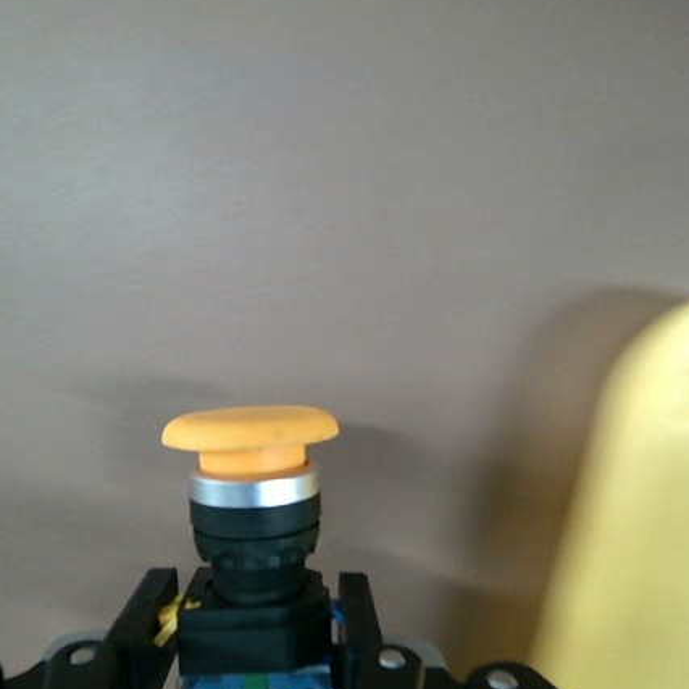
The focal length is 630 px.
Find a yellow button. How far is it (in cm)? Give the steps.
Location: (252, 441)
Edge pixels: (167, 446), (331, 438)
Span in pixels = sqrt((331 - 167)^2 + (446 - 438)^2) = 164 px
Real span ≈ 3.7 cm
Distance from the camera = focal length * real span / span in pixels = 630 * 3.7 / 164 = 14.2 cm
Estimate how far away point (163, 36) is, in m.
0.184
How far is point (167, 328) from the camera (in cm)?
19.0
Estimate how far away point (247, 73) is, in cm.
18.4
